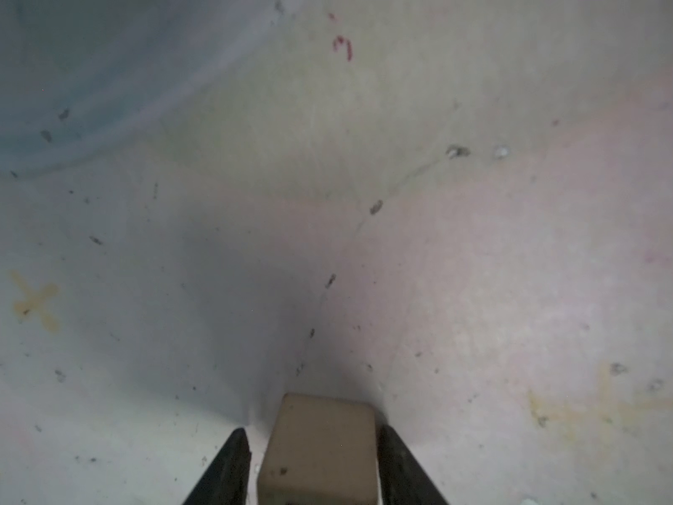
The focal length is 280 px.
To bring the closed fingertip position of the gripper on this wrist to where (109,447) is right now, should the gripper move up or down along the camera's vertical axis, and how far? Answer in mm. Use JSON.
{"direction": "down", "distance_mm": 21}

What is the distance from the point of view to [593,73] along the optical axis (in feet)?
0.20

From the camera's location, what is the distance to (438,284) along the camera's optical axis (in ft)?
0.25

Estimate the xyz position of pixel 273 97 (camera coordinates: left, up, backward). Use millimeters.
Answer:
(15, 34, -68)

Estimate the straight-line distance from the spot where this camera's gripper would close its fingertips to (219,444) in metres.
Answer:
0.04

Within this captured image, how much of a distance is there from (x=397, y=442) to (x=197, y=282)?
0.244ft

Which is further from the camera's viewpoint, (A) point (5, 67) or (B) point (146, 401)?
(B) point (146, 401)

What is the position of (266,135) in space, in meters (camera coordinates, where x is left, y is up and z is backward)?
(0.018, 0.027, -0.070)

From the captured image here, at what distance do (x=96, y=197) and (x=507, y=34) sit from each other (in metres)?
0.11

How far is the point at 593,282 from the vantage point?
0.07m

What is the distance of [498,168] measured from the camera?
0.07 m

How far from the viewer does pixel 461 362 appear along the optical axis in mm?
82

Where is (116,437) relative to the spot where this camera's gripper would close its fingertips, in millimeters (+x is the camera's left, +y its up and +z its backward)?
(83, -15, -13)

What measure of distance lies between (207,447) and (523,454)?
108mm

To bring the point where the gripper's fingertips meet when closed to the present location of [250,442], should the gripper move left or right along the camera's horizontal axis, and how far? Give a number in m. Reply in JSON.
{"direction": "left", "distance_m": 0.024}

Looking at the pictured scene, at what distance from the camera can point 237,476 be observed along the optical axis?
0.07m

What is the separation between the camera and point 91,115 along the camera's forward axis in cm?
7.2

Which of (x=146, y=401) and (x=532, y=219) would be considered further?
(x=146, y=401)

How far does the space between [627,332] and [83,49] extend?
0.15 m

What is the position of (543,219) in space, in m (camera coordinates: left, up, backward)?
(-0.047, 0.007, -0.071)

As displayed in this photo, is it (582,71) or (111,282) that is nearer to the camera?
(582,71)

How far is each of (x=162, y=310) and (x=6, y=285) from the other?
0.06m

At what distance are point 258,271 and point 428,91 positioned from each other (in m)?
0.06

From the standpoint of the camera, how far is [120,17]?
0.07 metres

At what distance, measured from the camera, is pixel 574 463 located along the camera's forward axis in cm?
8.8
